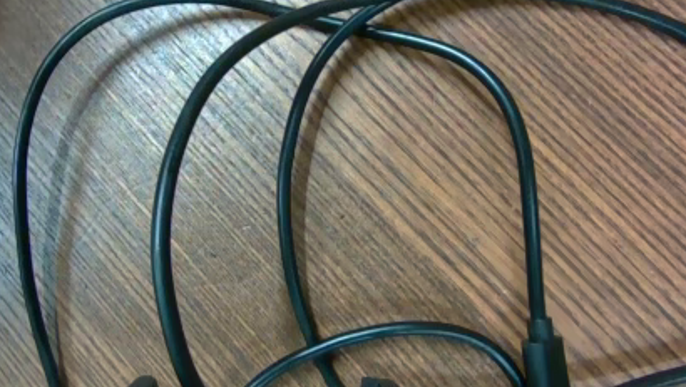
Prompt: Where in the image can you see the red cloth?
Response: I can't answer that: there isn't a red cloth in the photo.

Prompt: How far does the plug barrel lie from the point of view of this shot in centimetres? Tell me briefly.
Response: Looks like 13.1 centimetres.

